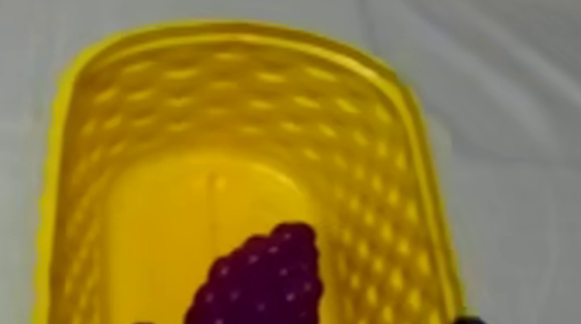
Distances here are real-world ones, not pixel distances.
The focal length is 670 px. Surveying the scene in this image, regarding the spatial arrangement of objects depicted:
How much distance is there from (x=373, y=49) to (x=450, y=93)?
0.07 meters

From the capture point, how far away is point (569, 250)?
436mm

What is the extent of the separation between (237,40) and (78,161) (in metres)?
0.10

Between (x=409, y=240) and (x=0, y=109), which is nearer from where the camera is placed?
(x=409, y=240)

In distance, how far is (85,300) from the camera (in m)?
0.30

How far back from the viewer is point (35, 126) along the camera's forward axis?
0.40 meters

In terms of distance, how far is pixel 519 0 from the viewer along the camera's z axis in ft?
1.86

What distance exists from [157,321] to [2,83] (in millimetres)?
193

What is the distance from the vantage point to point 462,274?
40.9cm

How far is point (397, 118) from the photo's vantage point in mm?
350

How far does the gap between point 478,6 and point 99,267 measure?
1.258ft

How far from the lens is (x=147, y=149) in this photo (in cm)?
39.2

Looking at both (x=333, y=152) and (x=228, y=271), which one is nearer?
(x=228, y=271)

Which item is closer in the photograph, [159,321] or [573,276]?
[159,321]

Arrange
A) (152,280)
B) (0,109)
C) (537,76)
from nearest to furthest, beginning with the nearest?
(152,280) < (0,109) < (537,76)

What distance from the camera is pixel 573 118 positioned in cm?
50.5

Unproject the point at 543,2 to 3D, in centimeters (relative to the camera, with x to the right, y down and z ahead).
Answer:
(23.1, -14.9, 57.4)

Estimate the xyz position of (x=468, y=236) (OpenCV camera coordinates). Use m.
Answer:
(0.116, 0.049, 0.425)

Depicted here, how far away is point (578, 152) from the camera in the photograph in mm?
486

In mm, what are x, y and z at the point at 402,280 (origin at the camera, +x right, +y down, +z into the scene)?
(56, 60, 332)

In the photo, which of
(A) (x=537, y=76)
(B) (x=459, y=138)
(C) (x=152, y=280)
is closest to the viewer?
(C) (x=152, y=280)

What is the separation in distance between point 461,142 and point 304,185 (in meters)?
0.13

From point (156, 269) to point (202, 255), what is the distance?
0.03 metres
